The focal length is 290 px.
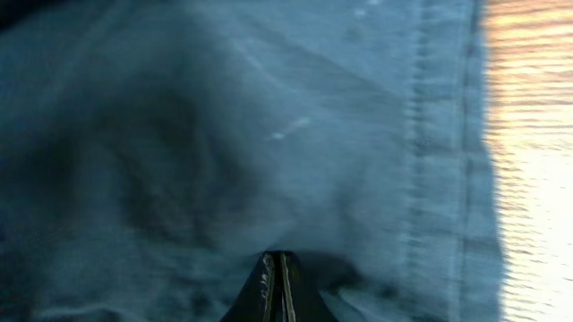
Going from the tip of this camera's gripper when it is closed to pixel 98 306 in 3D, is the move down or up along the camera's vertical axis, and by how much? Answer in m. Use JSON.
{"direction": "down", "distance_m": 0.026}

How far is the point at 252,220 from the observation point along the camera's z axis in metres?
0.10

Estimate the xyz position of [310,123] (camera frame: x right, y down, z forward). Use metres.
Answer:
(0.009, -0.012, 0.096)

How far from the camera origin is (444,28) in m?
0.09

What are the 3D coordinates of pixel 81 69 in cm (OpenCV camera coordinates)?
(-8.5, -3.8, 12.1)

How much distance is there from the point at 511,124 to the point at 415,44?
0.117 feet

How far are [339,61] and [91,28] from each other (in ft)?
0.34

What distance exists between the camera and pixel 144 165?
11.4 cm

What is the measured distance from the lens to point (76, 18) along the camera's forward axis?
122 millimetres

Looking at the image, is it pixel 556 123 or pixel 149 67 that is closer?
pixel 556 123

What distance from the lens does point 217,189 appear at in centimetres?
10.5

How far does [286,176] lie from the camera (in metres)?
0.10

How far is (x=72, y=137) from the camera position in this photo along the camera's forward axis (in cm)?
12.2

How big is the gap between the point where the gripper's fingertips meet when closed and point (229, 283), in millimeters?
24

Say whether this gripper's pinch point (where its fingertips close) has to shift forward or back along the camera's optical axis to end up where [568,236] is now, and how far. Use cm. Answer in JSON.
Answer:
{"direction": "back", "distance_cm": 1.7}

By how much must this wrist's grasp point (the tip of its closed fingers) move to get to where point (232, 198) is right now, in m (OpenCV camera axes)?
(-0.018, -0.021, 0.008)

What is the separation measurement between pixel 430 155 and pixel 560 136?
0.107 feet

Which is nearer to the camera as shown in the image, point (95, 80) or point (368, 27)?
point (368, 27)

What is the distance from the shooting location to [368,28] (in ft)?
0.30

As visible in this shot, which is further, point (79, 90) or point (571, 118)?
point (79, 90)

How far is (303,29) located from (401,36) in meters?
0.03

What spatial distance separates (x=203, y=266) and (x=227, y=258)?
11mm

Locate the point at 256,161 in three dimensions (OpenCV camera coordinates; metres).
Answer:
(-0.009, 0.000, 0.100)

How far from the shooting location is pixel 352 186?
0.302ft

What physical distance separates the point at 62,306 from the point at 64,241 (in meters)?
0.03
